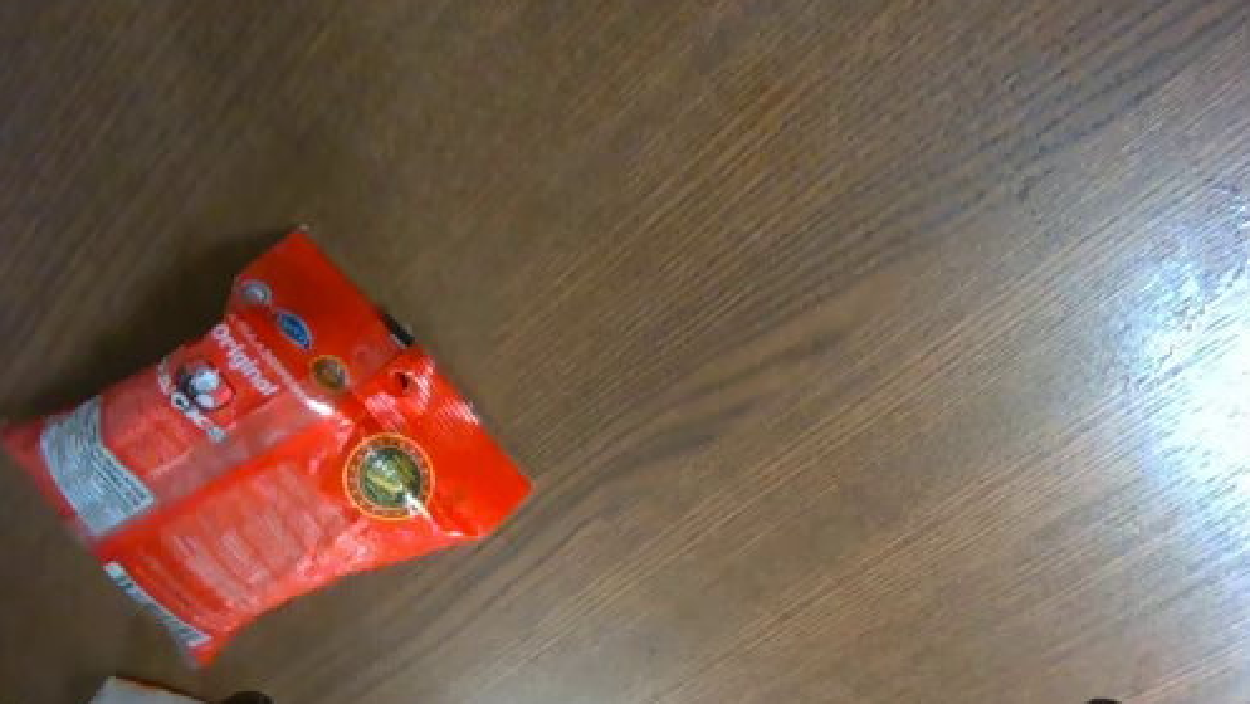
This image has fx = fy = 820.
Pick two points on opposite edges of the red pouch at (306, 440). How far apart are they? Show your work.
Physical size ≈ 13.6 cm
Opposite edges: (110, 575), (428, 357)
Size in the image = √((428 - 110)² + (575 - 357)²) = 386 px
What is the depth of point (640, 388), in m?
0.273
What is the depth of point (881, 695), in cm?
31.3
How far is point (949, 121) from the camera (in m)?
0.232
